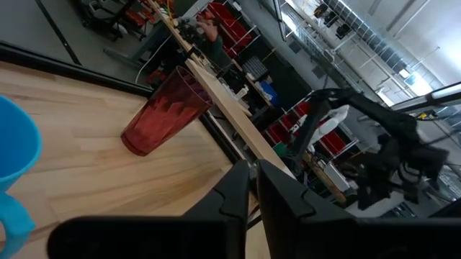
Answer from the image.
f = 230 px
In which lateral direction, left or right, does the red tumbler near (x=180, y=101) sit relative to the gripper?
Answer: Left.
What direction, left or right, puts the gripper in line with the blue mug near (x=19, y=135)?
Answer: Left.
distance camera the red tumbler near (x=180, y=101)
A rough figure will do.
Answer: 38 cm.
find the forward offset of the blue mug near (x=19, y=135) from the fingertips along the gripper's axis
A rough figure will do.
Answer: 7 cm.
